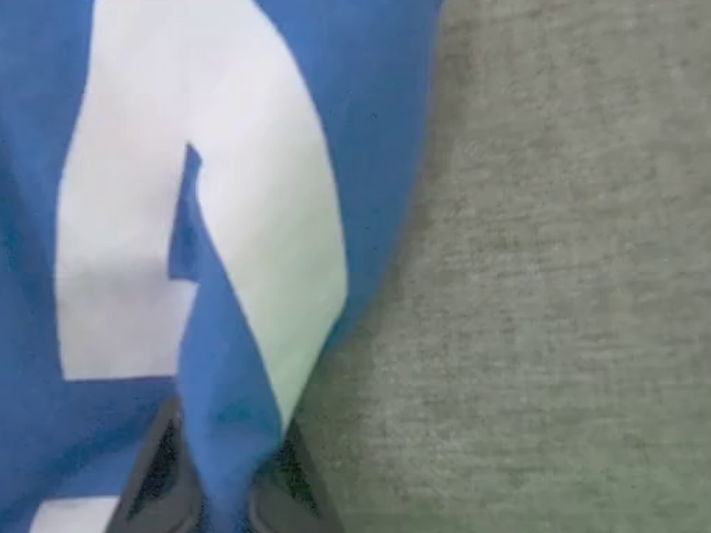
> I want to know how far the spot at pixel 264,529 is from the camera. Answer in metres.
About 0.072 metres.
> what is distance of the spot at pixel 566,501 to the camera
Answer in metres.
About 0.091 metres.
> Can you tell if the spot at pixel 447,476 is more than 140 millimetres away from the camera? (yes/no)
No.
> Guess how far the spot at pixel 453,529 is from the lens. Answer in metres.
About 0.092 metres.
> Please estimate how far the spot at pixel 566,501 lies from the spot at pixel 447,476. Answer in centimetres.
About 1.5 centimetres.
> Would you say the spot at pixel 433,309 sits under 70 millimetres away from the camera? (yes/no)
No.
